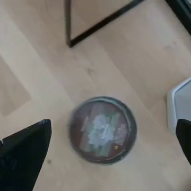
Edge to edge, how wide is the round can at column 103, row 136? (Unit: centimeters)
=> The round can at column 103, row 136 measures 7.6 centimeters across.
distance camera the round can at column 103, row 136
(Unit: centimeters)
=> From the viewpoint of this photo, the round can at column 103, row 136 is 19.8 centimeters away.
